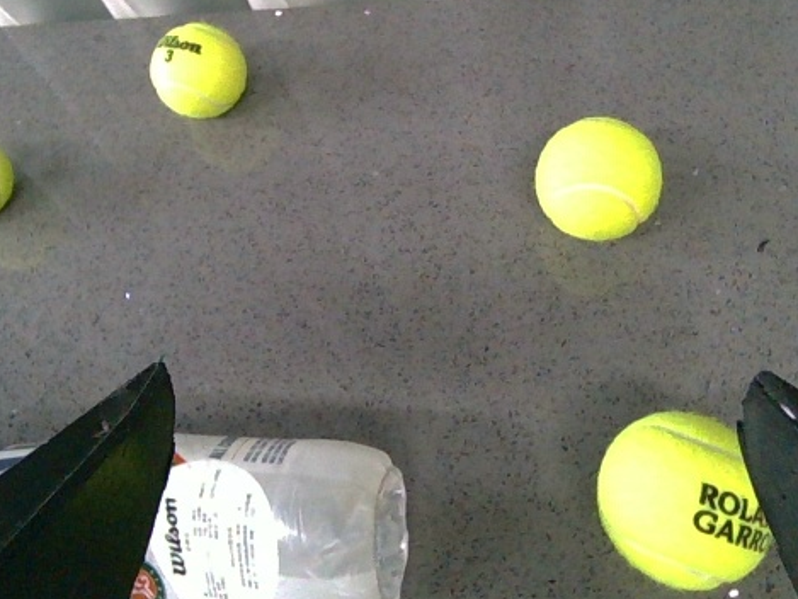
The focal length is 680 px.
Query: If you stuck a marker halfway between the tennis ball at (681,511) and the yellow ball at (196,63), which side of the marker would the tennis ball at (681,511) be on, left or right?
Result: right
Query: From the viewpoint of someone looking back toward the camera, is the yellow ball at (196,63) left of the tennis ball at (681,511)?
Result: no
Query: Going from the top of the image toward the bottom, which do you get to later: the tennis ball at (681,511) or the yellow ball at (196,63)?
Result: the tennis ball
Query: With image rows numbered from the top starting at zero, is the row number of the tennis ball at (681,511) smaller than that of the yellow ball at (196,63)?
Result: no
